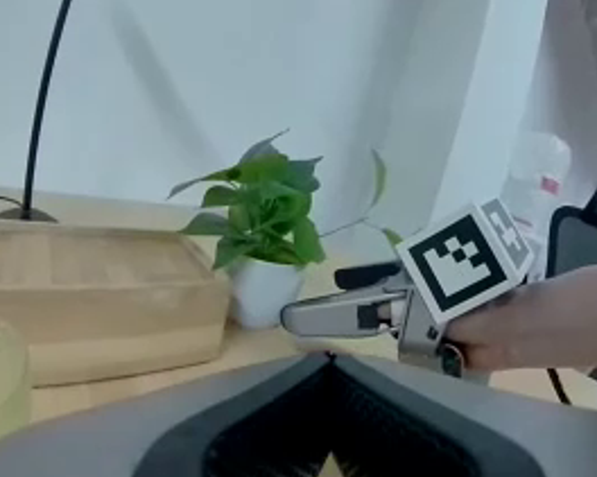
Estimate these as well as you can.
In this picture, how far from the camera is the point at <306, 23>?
about 719 millimetres

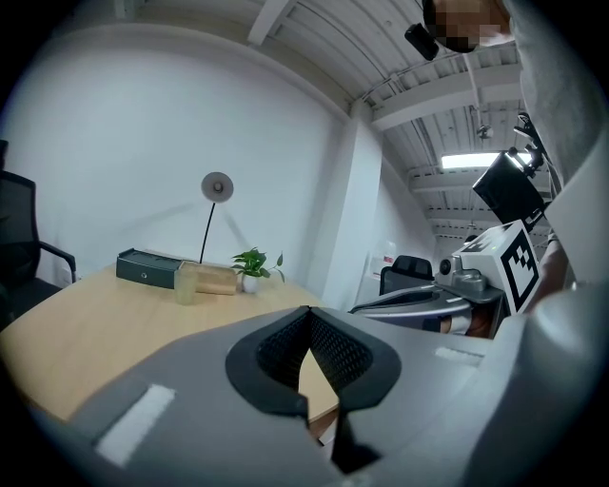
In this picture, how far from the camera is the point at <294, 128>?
about 1080 millimetres

